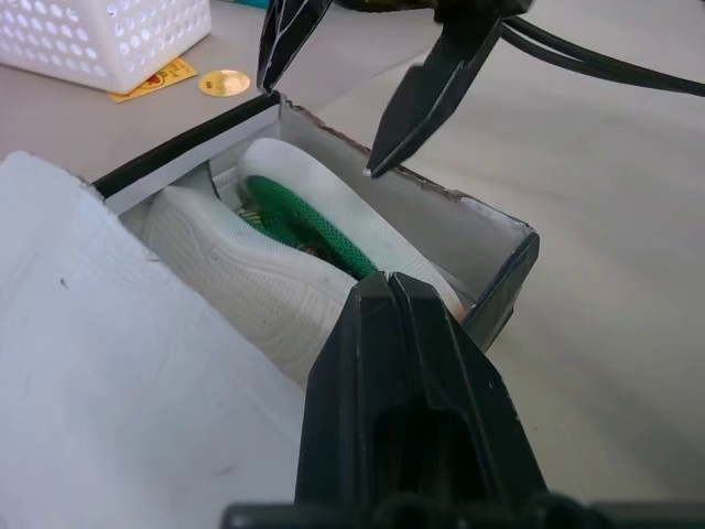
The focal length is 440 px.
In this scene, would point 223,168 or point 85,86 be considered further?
point 85,86

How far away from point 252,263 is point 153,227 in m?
0.06

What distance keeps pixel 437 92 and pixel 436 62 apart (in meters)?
0.01

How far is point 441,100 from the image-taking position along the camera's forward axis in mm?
145

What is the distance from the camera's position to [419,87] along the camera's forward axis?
14.8 centimetres

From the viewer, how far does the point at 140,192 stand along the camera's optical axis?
0.18 metres

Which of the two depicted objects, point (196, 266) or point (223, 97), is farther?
point (223, 97)

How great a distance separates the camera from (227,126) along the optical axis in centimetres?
19.9

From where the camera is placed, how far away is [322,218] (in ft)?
0.61

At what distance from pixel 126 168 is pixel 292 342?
102 mm

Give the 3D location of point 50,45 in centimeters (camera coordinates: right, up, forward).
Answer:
(-24.9, 18.2, 34.8)

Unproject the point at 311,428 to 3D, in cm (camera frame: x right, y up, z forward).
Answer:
(-0.6, -2.4, 6.3)

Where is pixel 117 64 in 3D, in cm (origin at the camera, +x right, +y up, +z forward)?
(-18.9, 16.2, 34.1)

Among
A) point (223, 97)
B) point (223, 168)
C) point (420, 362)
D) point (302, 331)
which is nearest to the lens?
point (420, 362)

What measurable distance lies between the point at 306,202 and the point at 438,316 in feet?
0.41

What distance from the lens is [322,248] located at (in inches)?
7.56

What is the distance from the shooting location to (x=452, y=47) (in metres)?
0.14

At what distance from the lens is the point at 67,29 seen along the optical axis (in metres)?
0.33

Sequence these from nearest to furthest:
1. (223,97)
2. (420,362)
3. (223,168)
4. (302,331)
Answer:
(420,362) → (302,331) → (223,168) → (223,97)

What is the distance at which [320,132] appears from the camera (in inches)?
7.97

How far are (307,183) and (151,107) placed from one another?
240mm

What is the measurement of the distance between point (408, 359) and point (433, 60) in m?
0.12

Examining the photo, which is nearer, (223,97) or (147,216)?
(147,216)
